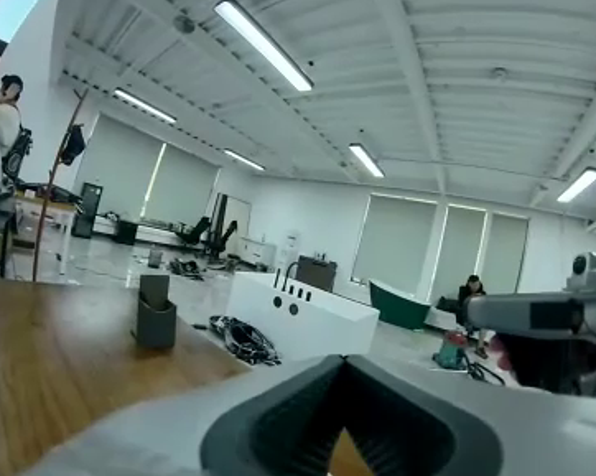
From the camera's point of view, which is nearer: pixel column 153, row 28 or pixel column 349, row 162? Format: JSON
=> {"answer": "pixel column 153, row 28"}
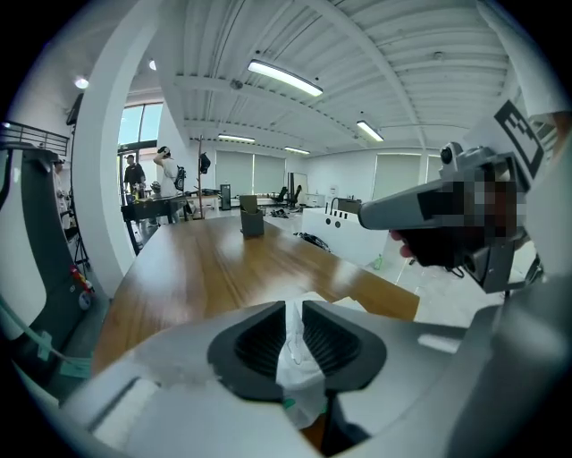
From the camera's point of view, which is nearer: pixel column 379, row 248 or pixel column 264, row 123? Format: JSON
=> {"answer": "pixel column 379, row 248"}
